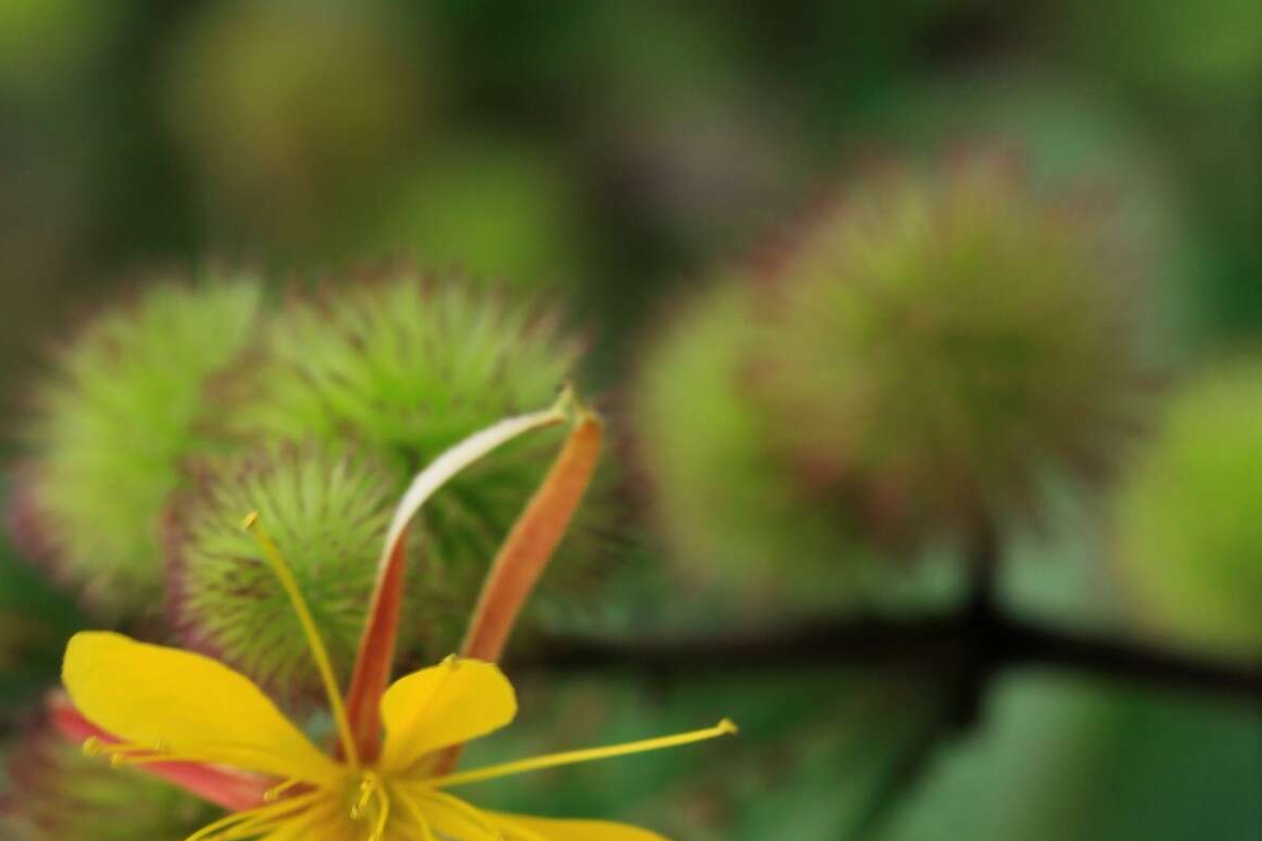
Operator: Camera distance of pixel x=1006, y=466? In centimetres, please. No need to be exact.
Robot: 16cm.
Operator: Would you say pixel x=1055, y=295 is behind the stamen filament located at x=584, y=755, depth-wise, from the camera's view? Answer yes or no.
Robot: Yes.
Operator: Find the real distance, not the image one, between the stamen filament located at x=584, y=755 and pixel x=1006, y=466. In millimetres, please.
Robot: 40mm.
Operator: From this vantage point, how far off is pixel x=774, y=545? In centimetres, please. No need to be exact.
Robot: 17cm.
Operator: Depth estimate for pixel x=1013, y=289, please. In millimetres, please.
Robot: 159mm.
